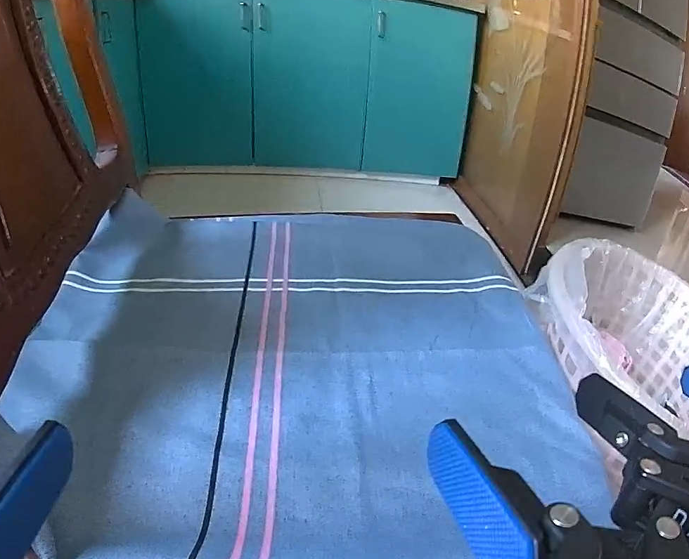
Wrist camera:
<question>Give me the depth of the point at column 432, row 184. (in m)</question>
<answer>1.807</answer>
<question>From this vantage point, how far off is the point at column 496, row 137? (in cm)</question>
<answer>145.2</answer>
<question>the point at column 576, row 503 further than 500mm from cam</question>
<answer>no</answer>
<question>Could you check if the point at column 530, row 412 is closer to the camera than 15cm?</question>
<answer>no</answer>
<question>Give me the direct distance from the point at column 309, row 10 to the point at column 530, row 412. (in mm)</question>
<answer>1488</answer>
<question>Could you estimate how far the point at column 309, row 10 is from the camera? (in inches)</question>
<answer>52.0</answer>
